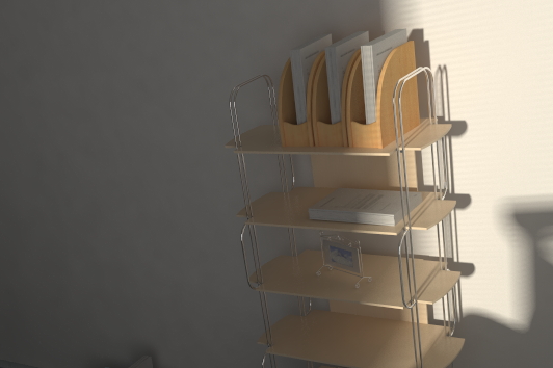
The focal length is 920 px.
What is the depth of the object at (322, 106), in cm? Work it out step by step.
Opposite edges: (325, 54), (316, 145)
True size ≈ 28.6 cm
Size in pixels = √((325 − 316)² + (145 − 54)²) = 91 px
Depth = focal length × true size ÷ size in pixels = 920 × 28.6 ÷ 91 = 289.1 cm
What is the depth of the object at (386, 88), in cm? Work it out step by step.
Opposite edges: (393, 49), (393, 142)
True size ≈ 28.2 cm
Size in pixels = 142 − 49 = 93 px
Depth = focal length × true size ÷ size in pixels = 920 × 28.2 ÷ 93 = 279.0 cm
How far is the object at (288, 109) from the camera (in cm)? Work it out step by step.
Opposite edges: (292, 62), (293, 147)
True size ≈ 27.0 cm
Size in pixels = √((293 − 292)² + (147 − 62)²) = 85 px
Depth = focal length × true size ÷ size in pixels = 920 × 27.0 ÷ 85 = 292.2 cm
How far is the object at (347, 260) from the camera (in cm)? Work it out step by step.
Opposite edges: (317, 275), (367, 275)
True size ≈ 17.0 cm
Size in pixels = 367 − 317 = 50 px
Depth = focal length × true size ÷ size in pixels = 920 × 17.0 ÷ 50 = 312.8 cm
